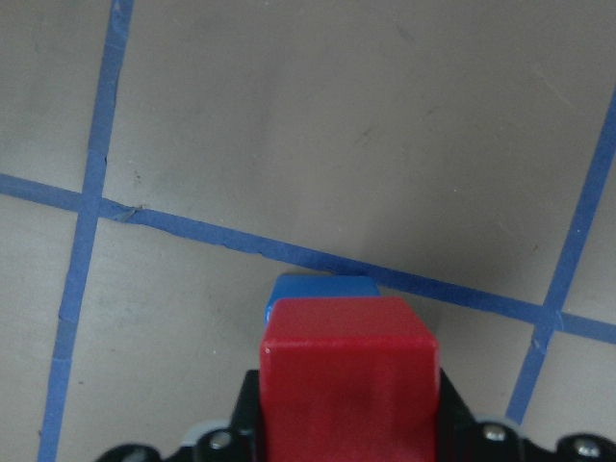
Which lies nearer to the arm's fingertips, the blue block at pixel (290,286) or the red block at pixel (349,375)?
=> the red block
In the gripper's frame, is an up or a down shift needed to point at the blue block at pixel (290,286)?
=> up
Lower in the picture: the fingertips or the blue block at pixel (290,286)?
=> the fingertips
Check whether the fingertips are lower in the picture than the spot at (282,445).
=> no
